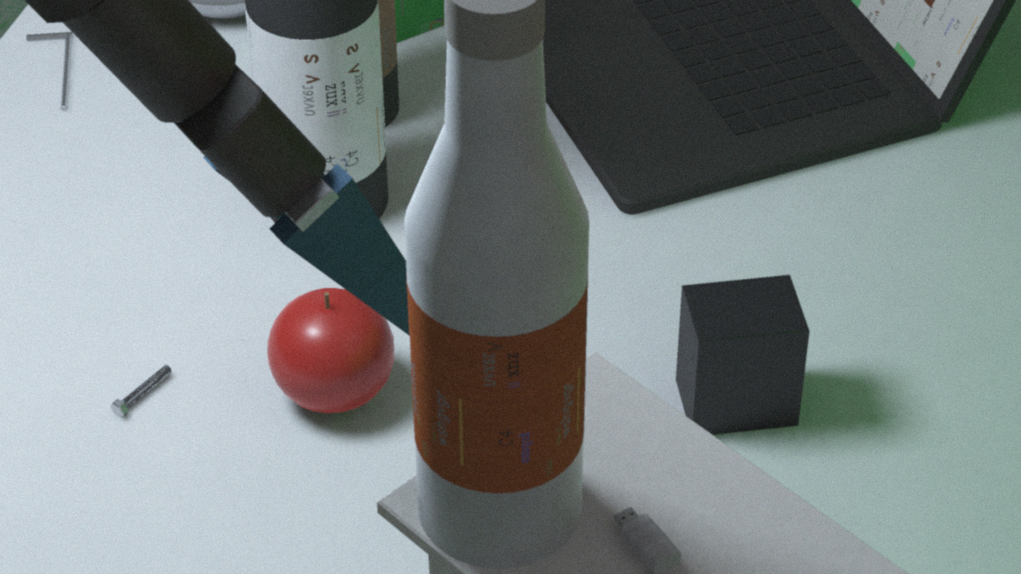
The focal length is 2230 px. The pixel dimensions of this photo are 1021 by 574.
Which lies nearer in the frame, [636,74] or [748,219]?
[748,219]

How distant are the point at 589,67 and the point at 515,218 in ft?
2.56

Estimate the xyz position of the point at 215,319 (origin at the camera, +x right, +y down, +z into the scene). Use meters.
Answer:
(-0.172, 0.019, 1.305)

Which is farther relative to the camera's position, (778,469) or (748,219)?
(748,219)

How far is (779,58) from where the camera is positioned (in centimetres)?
146.6

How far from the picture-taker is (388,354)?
1.23 metres

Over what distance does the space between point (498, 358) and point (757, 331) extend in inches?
19.05

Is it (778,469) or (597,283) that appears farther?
(597,283)

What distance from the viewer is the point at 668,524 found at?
2.658 ft

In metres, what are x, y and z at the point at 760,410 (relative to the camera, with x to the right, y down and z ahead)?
(0.137, 0.068, 1.226)

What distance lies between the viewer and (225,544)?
3.866 ft

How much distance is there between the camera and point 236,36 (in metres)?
1.51

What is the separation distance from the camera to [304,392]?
1.22 meters

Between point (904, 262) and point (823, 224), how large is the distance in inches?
2.23

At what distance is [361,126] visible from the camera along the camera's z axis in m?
1.31

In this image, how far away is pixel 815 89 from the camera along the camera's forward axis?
1.44 m

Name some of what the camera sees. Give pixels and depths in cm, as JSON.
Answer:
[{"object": "bottle", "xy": [498, 302], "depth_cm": 70.7}, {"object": "bolt", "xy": [139, 391], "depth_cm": 125.2}]

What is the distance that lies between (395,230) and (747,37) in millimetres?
289
